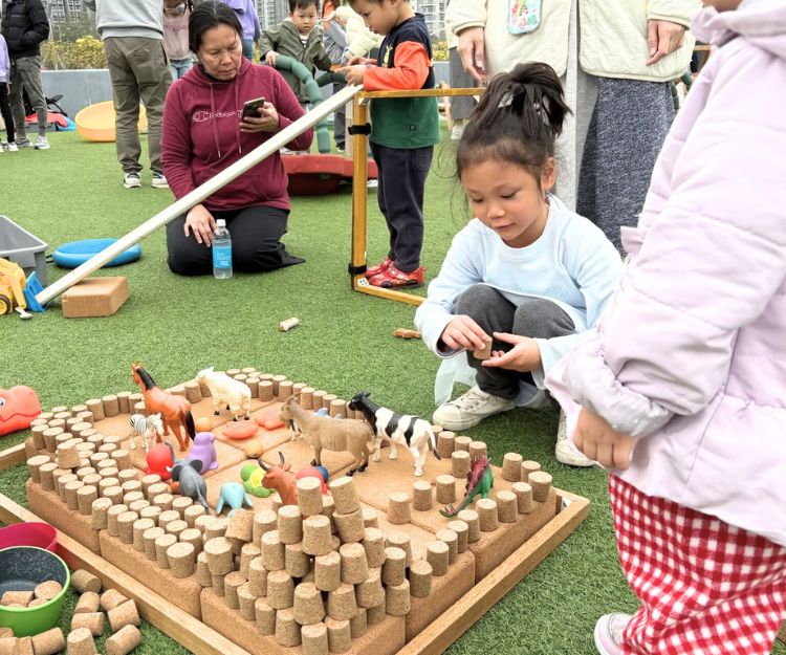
<question>Quick one: the white pvc pipe or the toy red animal at (288, 479), which is farther out from the camera?
1: the white pvc pipe
2: the toy red animal</question>
<answer>1</answer>
<question>How far off is the person's sneaker at (470, 410) from whoever took this picture?
1: 2.49 m
2: 4.99 m</question>
<answer>1</answer>
<question>Of the toy dinosaur at (474, 484) and the point at (455, 291), which is a longer way from the camera?
1: the point at (455, 291)
2: the toy dinosaur at (474, 484)</question>
<answer>1</answer>
